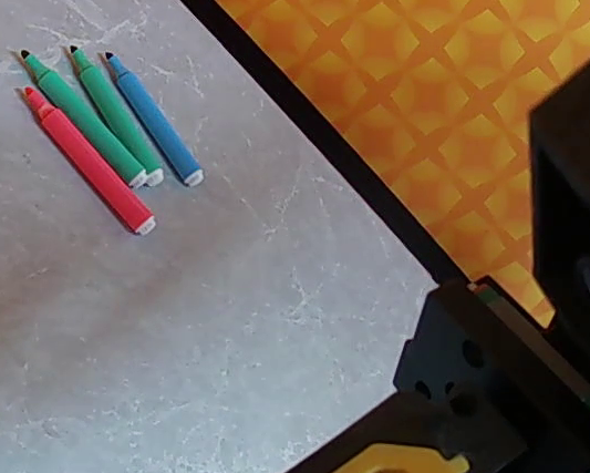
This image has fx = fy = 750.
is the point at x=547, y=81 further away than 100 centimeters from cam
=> no
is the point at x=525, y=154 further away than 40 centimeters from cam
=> yes
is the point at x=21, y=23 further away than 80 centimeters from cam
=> no
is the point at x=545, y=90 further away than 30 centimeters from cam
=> yes
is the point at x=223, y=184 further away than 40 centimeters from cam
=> yes
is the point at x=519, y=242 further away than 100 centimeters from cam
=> no
